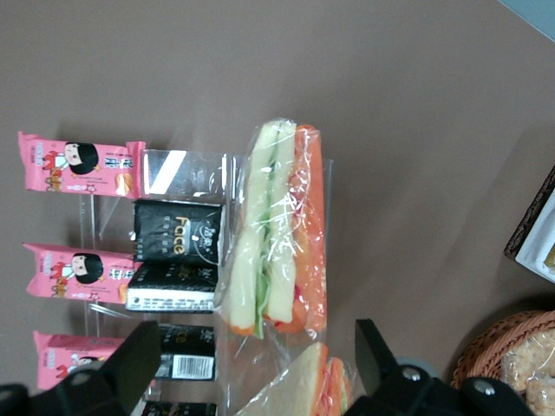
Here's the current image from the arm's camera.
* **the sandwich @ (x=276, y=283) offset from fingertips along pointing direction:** 0.05 meters
